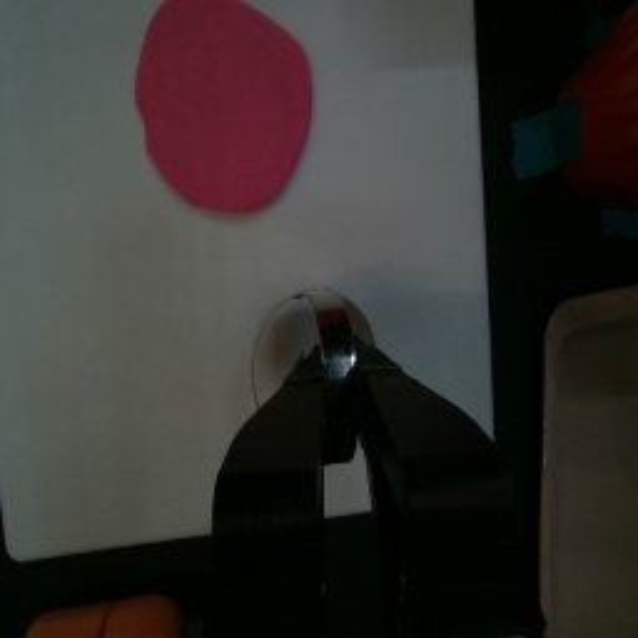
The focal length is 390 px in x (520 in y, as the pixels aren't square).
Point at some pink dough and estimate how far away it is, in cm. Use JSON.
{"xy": [225, 105], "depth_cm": 19.1}
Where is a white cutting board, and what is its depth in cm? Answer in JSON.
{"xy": [100, 375], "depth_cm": 20.0}
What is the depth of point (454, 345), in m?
0.209
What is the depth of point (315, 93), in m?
0.194
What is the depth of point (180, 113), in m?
0.191
